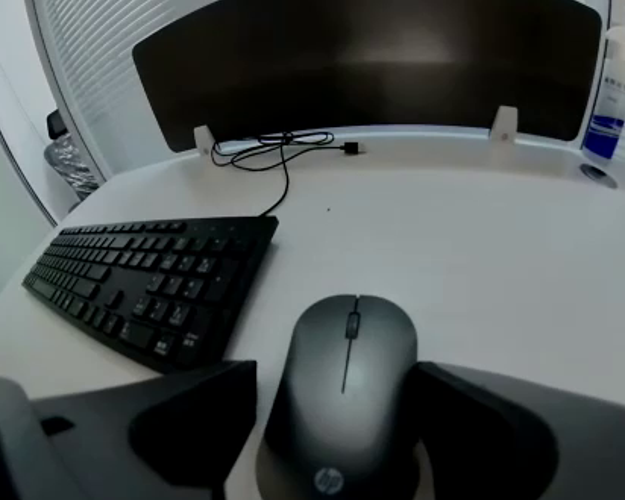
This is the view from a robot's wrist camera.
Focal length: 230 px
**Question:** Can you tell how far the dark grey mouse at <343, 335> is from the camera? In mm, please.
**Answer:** approximately 99 millimeters

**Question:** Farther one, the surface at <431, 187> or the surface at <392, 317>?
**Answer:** the surface at <431, 187>

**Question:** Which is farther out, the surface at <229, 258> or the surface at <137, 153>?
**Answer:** the surface at <137, 153>

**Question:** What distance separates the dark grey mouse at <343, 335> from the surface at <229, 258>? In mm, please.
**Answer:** approximately 97 millimeters

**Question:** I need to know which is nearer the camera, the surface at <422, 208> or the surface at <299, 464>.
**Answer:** the surface at <299, 464>

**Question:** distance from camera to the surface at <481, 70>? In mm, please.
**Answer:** approximately 232 millimeters

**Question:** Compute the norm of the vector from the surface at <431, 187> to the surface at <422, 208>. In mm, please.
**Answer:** approximately 42 millimeters

